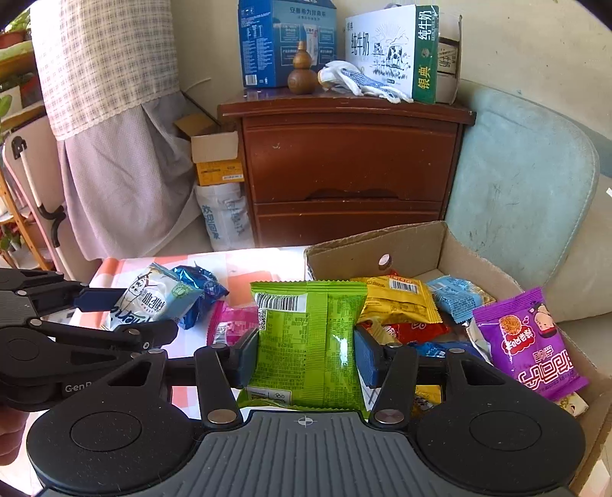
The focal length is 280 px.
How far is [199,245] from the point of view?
82.7 cm

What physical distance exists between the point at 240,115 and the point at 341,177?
23.4 cm

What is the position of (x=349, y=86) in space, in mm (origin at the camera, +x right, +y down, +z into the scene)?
(79, -331, 452)

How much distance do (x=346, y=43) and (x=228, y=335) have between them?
30.74 inches

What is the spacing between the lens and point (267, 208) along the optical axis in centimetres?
60.4

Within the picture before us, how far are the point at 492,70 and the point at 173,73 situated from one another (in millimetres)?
996

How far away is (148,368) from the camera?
76mm

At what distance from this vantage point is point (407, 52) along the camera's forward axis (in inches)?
15.66

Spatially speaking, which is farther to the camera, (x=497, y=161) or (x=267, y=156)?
(x=267, y=156)

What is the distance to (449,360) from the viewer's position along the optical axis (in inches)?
3.13

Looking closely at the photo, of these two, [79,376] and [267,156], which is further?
[267,156]

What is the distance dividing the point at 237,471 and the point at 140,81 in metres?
0.71

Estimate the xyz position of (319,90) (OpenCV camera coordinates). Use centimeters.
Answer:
(2.6, -34.6, 49.1)

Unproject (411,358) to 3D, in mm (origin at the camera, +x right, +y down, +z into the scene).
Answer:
(34, 30, 84)

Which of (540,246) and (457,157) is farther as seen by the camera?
(457,157)

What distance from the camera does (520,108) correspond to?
12.20 inches

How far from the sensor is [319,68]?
0.62 meters

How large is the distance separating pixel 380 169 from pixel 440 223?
270 mm

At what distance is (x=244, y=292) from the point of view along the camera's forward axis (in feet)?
1.10

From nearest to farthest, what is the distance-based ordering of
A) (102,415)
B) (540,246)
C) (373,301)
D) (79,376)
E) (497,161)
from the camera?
(102,415)
(79,376)
(373,301)
(540,246)
(497,161)

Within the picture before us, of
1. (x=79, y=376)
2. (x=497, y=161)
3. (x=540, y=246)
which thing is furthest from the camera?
(x=497, y=161)

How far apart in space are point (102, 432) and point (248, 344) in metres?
0.07

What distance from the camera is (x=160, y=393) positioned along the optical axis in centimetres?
6.3
